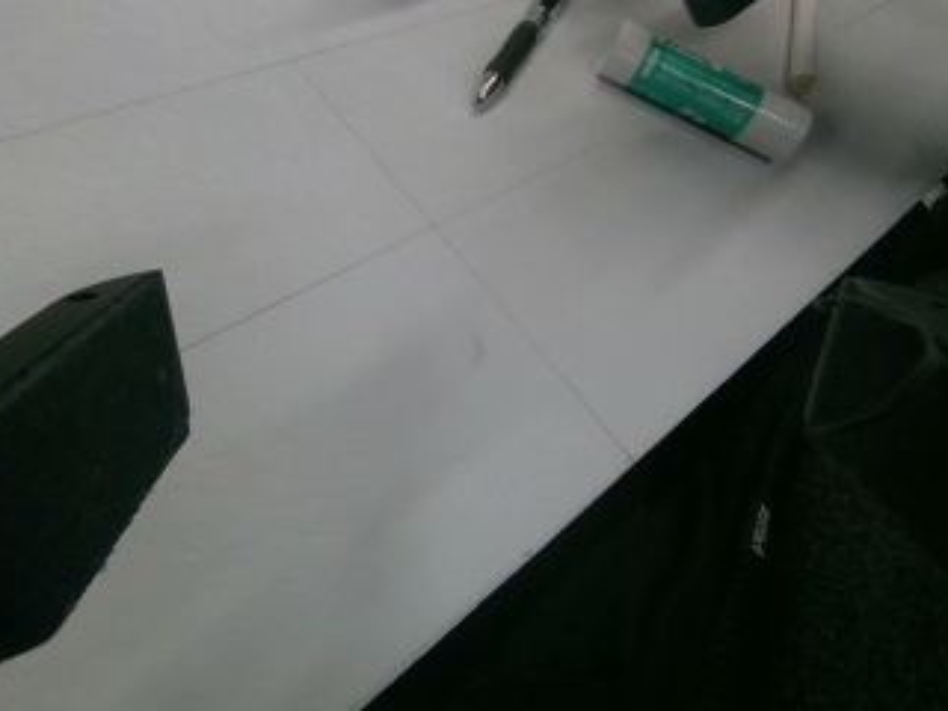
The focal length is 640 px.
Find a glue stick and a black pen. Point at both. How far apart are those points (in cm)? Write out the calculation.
Glue stick: at (676, 81), depth ≈ 28.5 cm
Black pen: at (525, 37), depth ≈ 28.4 cm
Difference across the image ≈ 7.0 cm
Depth difference = 28.5 - 28.4 = 0.1 cm
Distance = √(difference across the image² + depth difference²) = √(7.0² + 0.1²) = 7.0 cm
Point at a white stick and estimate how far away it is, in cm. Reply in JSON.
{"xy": [801, 84], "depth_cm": 33.5}
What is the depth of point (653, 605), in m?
0.230
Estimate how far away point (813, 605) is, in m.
0.212
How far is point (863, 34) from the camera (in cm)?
39.7
